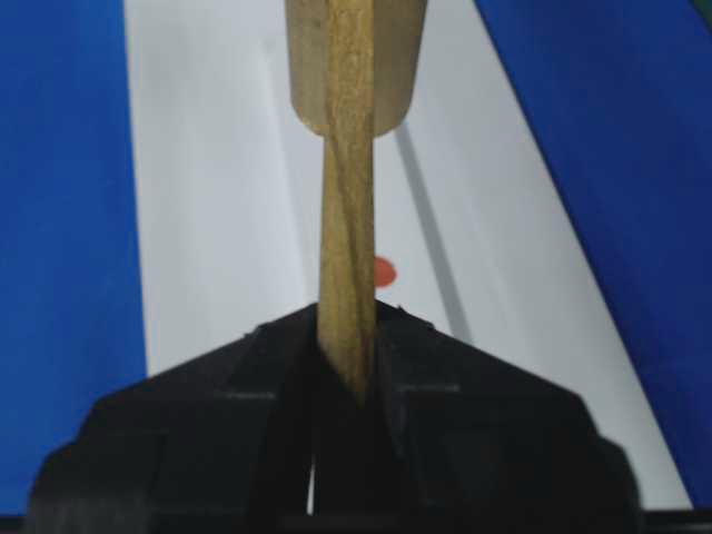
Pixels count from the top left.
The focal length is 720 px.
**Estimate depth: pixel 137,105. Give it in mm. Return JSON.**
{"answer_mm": 410}

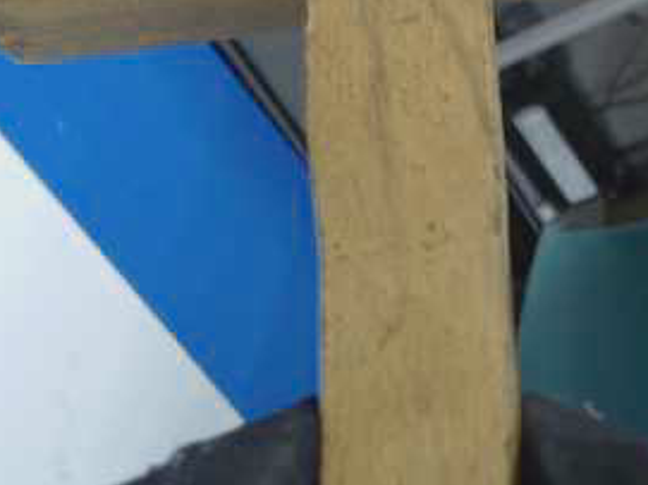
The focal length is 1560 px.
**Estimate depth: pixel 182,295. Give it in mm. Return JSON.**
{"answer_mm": 517}

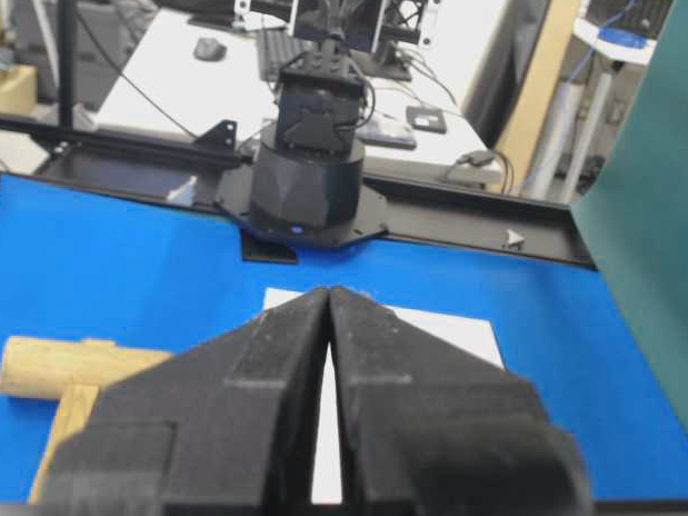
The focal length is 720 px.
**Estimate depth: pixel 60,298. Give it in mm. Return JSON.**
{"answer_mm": 596}

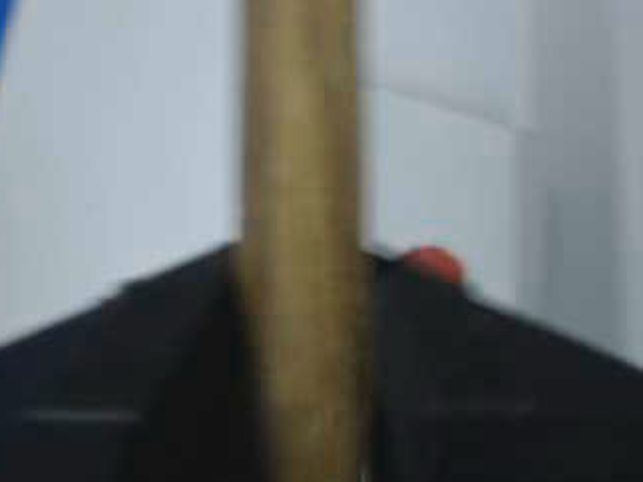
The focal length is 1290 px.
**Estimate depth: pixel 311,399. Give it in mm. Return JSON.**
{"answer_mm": 121}

